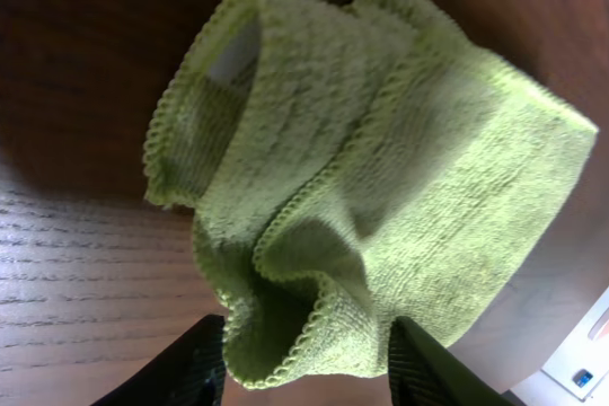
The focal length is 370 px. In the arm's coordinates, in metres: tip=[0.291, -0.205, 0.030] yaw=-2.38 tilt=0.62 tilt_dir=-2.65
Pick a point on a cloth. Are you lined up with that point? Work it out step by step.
Cloth: pixel (393, 193)
Spot straight below the gripper: (300, 333)
Gap right in the image: about 0.040 m
Gap up in the image: about 0.023 m
Image right, in the arm's axes = (cos(yaw), sin(yaw)) = (cos(-2.38), sin(-2.38)) = (-0.724, -0.690)
Image up, in the arm's axes = (-sin(yaw), cos(yaw)) = (0.690, -0.724)
Move = gap right * image right + gap up * image up = 0.040 * (-0.724, -0.690) + 0.023 * (0.690, -0.724) = (-0.013, -0.044) m
Goal = tip + move = (0.291, -0.205) + (-0.013, -0.044) = (0.278, -0.249) m
Length of the move = sqrt((-0.013)^2 + (-0.044)^2) = 0.046 m
Lined up (within 0.02 m)? 0.046 >= 0.02, so no
